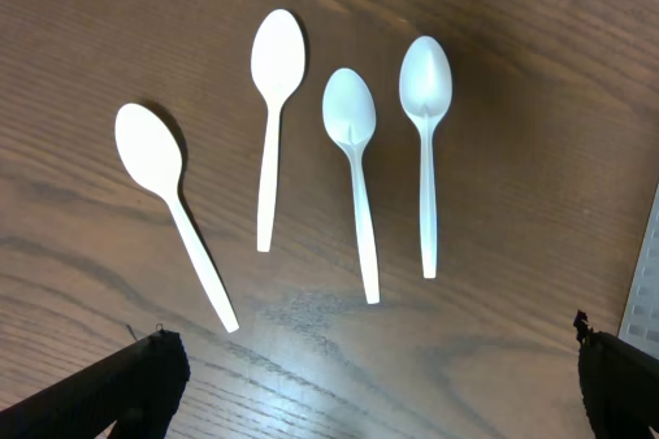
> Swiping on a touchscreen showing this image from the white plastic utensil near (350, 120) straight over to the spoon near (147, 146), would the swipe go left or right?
left
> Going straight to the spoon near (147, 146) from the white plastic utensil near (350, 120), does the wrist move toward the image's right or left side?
left
